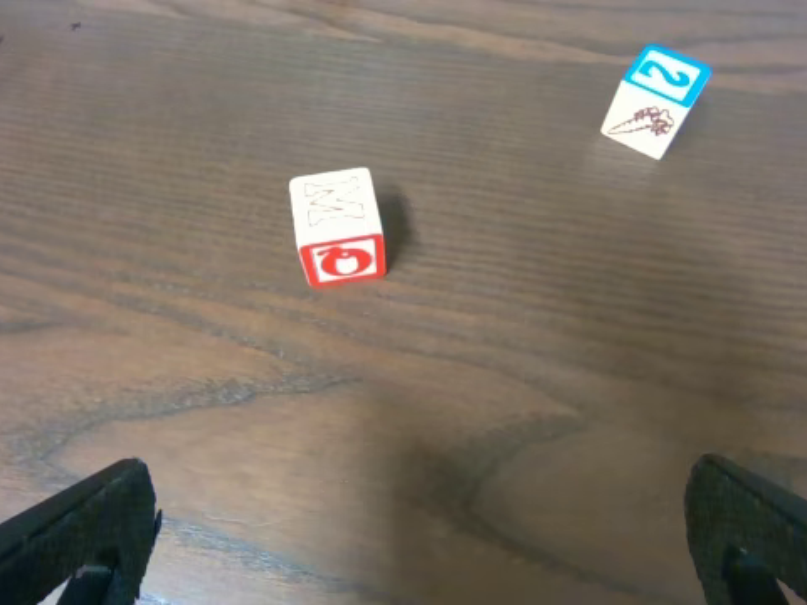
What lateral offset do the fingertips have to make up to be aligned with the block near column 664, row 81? 103 millimetres right.
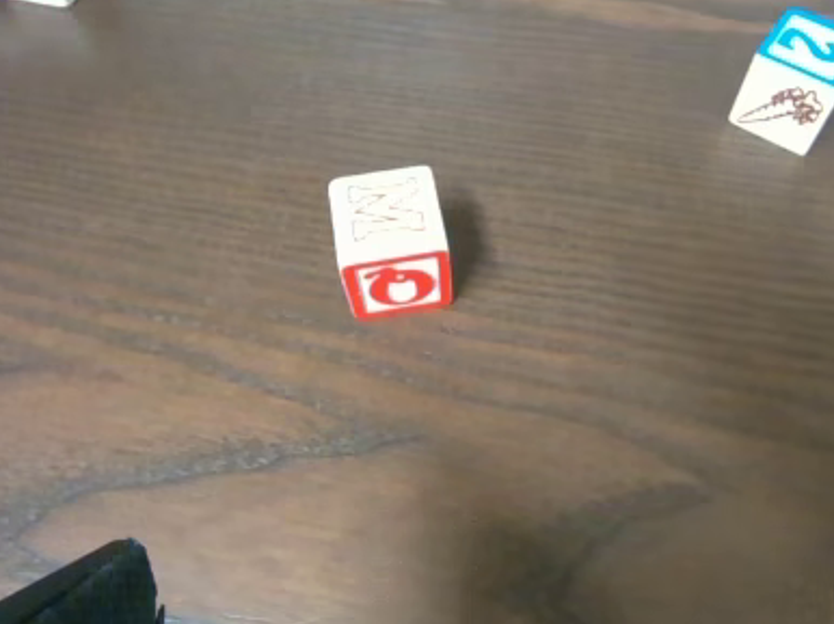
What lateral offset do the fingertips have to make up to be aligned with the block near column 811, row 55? 103 millimetres right.
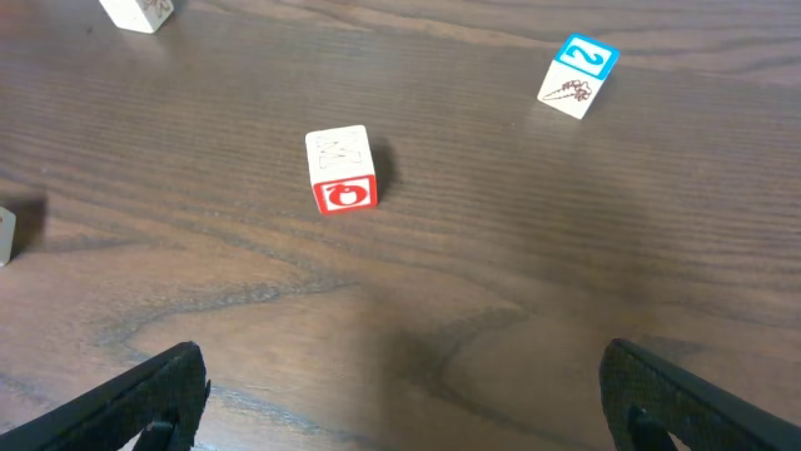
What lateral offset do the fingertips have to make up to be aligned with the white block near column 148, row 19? 168 millimetres left.
